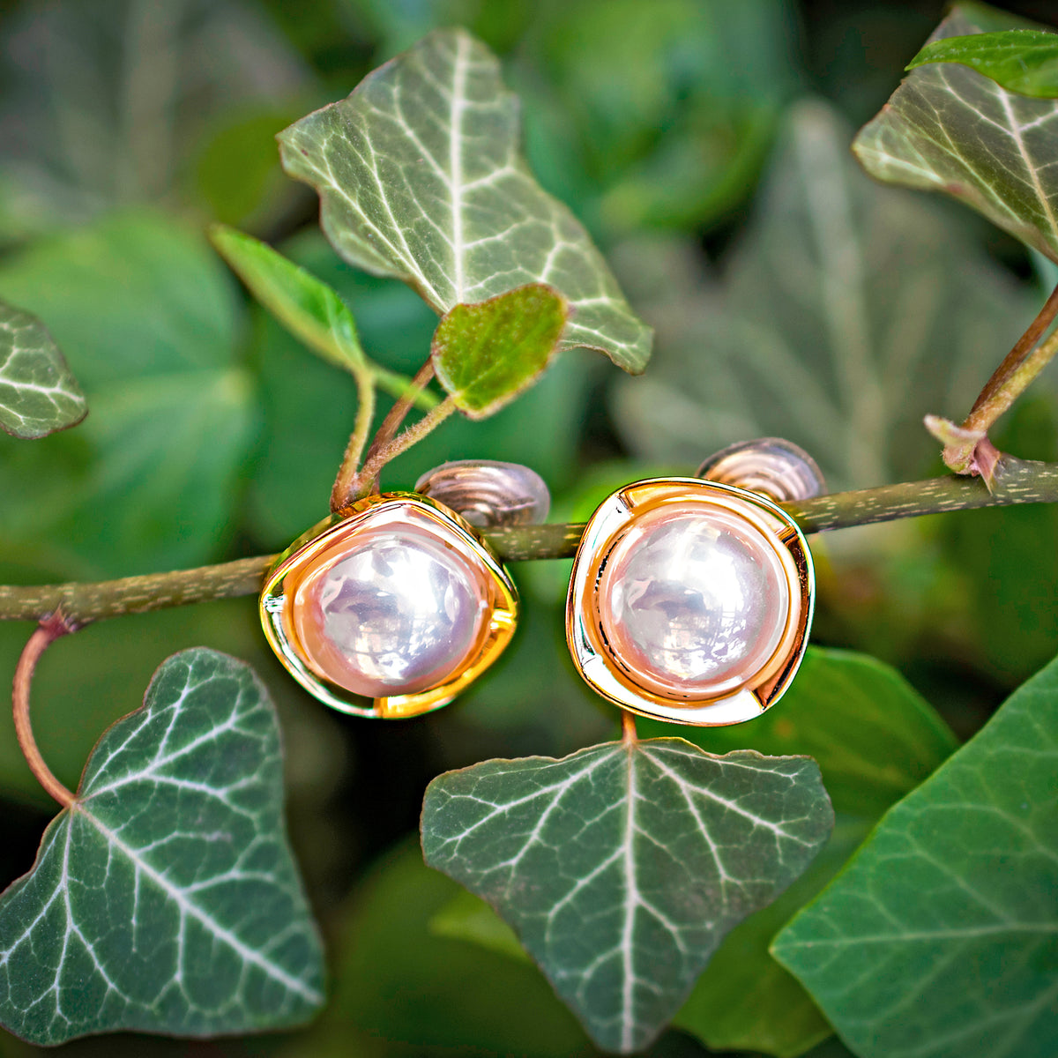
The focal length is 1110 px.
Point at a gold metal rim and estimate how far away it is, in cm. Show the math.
Location: (335, 543)
Edge pixels: (259, 607), (515, 598)
Size in the image = √((515 - 259)² + (607 - 598)²) = 256 px
Physical size ≈ 1.8 cm
Depth = focal length · physical size / size in the image = 1110 · 1.8 / 256 = 7.8 cm
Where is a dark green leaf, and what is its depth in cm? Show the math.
Location: (816, 321)
Edge pixels: (618, 388), (1003, 270)
Size in the image = √((1003 - 618)² + (388 - 270)²) = 403 px
Physical size ≈ 5.0 cm
Depth = focal length · physical size / size in the image = 1110 · 5.0 / 403 = 13.8 cm
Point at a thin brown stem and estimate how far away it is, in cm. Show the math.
Location: (22, 704)
Edge pixels: (41, 621), (49, 794)
Size in the image = √((49 - 41)² + (794 - 621)²) = 173 px
Physical size ≈ 1.3 cm
Depth = focal length · physical size / size in the image = 1110 · 1.3 / 173 = 8.3 cm
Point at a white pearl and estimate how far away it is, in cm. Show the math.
Location: (391, 614)
Edge pixels: (302, 641), (478, 586)
Size in the image = √((478 - 302)² + (641 - 586)²) = 184 px
Physical size ≈ 1.3 cm
Depth = focal length · physical size / size in the image = 1110 · 1.3 / 184 = 7.8 cm
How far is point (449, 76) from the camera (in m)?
0.088
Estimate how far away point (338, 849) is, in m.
0.145
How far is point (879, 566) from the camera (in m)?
0.135
